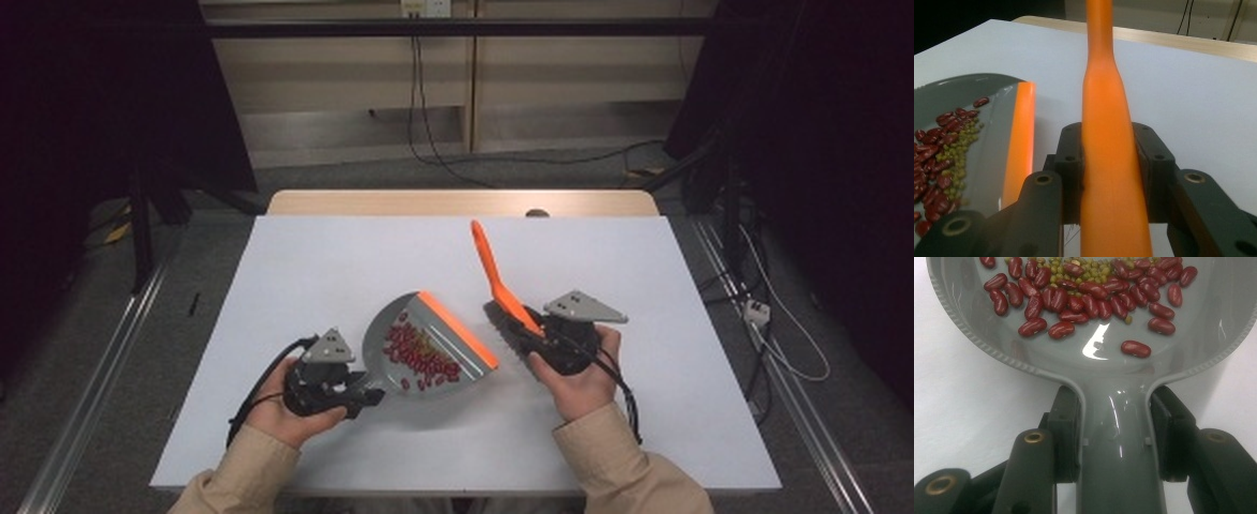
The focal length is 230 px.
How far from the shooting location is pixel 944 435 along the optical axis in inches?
5.27

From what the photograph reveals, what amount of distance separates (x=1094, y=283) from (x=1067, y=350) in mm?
45

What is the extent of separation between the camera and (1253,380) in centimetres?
16.5

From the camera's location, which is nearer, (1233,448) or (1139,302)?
(1233,448)

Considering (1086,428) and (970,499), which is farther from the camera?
(1086,428)

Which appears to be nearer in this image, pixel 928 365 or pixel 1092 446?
pixel 1092 446

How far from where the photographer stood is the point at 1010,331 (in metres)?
0.12

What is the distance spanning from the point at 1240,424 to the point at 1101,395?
0.12 m

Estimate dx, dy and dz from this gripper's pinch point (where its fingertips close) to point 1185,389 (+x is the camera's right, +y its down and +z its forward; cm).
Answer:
(5.6, -0.4, 4.5)

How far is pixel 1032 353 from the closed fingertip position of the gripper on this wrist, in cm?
4.6

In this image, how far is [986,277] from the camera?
13.3 centimetres

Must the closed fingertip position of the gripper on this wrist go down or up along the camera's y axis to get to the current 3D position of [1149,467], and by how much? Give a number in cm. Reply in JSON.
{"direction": "down", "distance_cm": 2.0}

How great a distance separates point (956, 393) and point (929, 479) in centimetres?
10.1

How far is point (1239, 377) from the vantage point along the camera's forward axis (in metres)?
0.17

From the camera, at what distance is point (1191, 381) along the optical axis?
0.16 metres

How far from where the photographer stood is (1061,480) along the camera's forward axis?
0.247ft

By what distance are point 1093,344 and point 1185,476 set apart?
8.2 cm

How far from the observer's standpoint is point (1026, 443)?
2.60 inches

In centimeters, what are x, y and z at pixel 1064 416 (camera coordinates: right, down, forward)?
(-0.7, 1.0, 7.5)

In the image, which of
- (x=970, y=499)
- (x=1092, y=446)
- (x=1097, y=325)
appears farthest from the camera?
(x=1097, y=325)

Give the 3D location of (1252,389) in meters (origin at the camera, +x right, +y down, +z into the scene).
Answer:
(0.118, 0.003, 0.162)

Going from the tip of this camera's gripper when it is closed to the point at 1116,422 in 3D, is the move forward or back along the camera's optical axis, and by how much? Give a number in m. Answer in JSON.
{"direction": "back", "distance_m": 0.031}

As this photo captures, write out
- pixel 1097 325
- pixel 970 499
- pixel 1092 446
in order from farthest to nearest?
pixel 1097 325 → pixel 1092 446 → pixel 970 499

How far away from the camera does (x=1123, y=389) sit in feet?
0.28

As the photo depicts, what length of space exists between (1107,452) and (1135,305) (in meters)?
0.10

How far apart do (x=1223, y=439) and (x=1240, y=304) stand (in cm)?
8.5

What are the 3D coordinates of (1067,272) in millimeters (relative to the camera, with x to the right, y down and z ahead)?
(-11, -69, 141)
